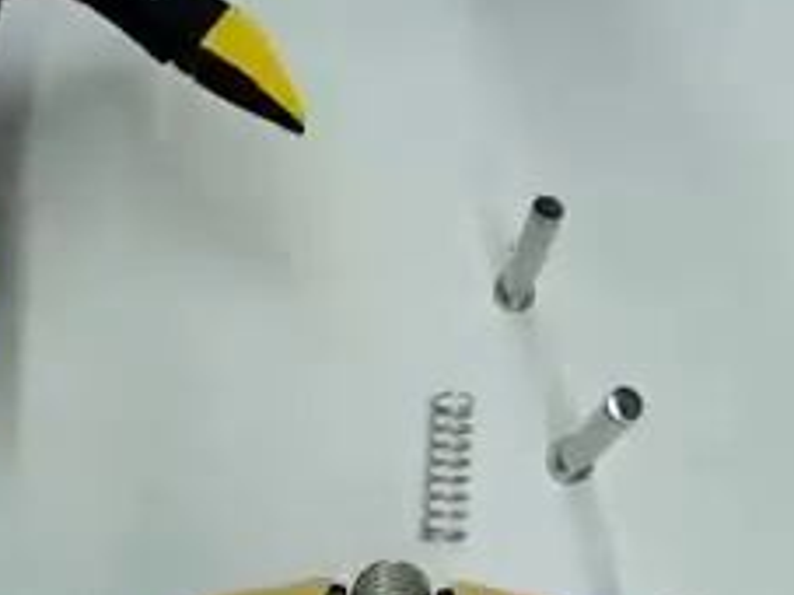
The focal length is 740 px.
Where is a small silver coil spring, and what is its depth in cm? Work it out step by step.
Pixel: (452, 425)
Edges: (444, 541), (450, 394)
Apparent span = √((450 - 444)² + (541 - 394)²) = 147 px
Real span ≈ 5.2 cm
Distance from the camera = focal length × real span / apparent span = 740 × 5.2 / 147 = 26.2 cm
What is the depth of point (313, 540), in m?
0.238
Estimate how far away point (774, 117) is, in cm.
36.5
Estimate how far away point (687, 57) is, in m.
0.385
